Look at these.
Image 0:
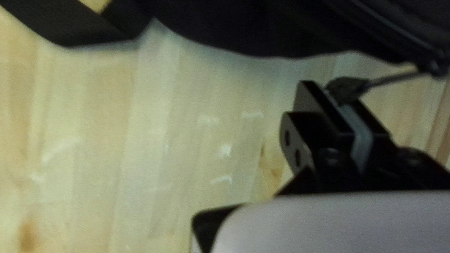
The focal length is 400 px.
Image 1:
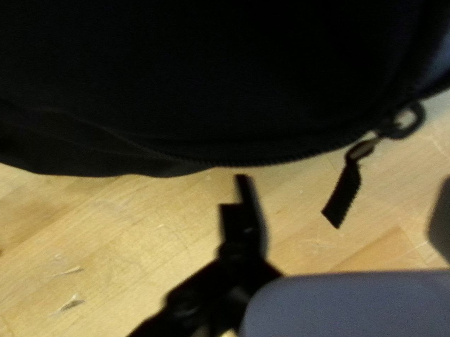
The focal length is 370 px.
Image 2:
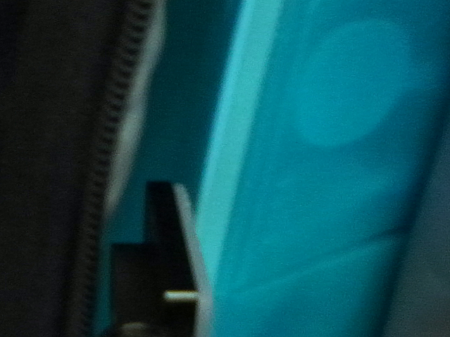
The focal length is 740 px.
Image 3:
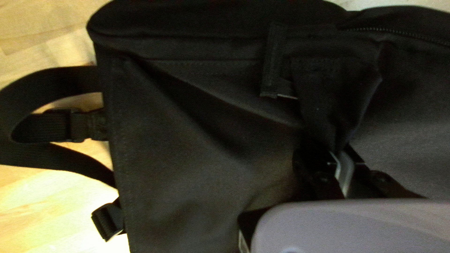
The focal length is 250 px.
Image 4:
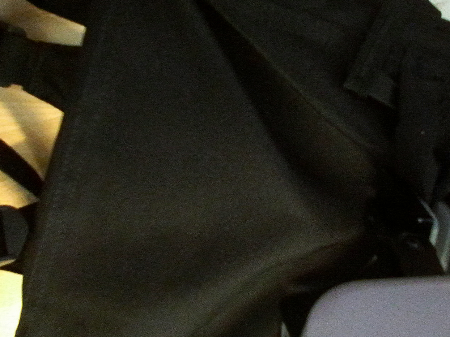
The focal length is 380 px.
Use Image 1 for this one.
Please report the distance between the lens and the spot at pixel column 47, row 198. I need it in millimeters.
212 millimetres
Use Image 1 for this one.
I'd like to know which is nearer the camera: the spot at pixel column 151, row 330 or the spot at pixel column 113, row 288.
The spot at pixel column 151, row 330
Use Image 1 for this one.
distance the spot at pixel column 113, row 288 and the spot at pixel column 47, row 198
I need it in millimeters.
66 millimetres
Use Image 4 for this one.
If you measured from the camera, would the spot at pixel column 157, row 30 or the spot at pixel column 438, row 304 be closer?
The spot at pixel column 438, row 304
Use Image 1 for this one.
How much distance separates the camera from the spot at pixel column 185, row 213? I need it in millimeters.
217 millimetres
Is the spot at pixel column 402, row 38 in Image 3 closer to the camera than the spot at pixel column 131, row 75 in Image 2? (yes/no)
No
